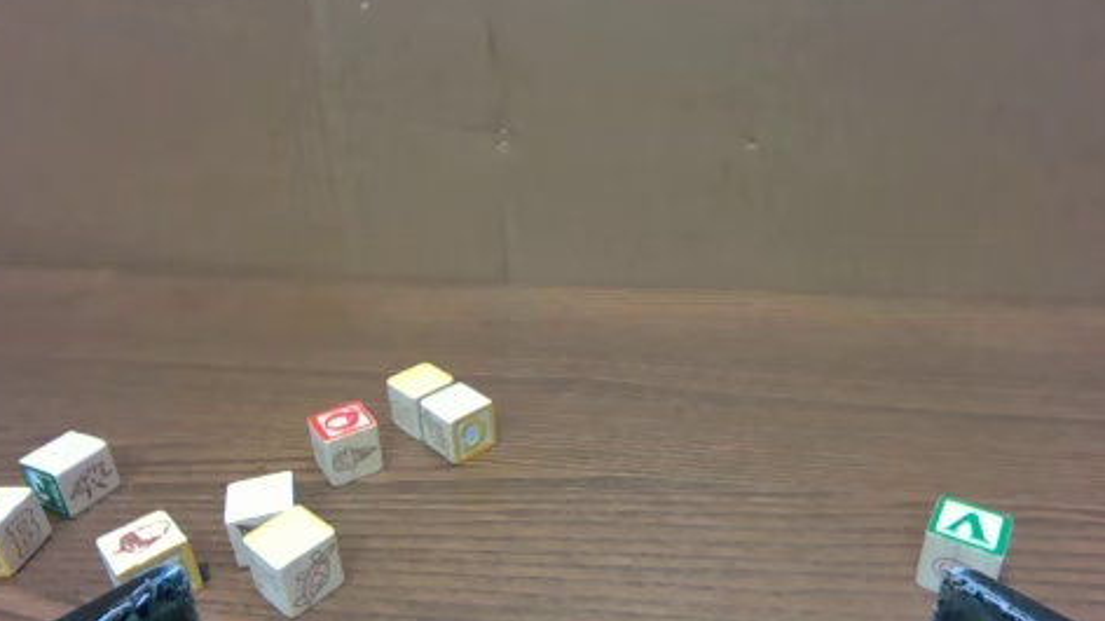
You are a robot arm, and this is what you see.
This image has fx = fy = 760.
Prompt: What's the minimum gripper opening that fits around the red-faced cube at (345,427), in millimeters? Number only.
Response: 34

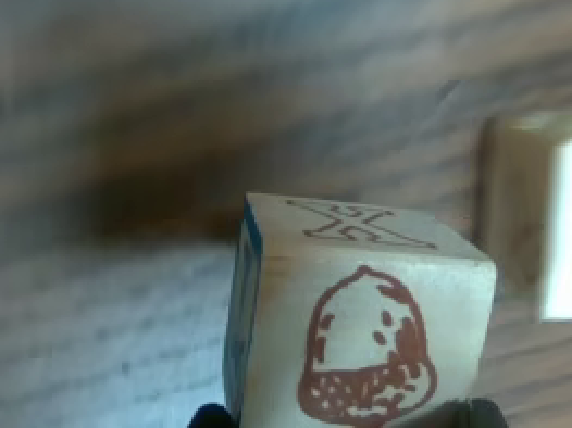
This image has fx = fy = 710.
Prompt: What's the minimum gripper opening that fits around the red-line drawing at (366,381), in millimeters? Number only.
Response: 19

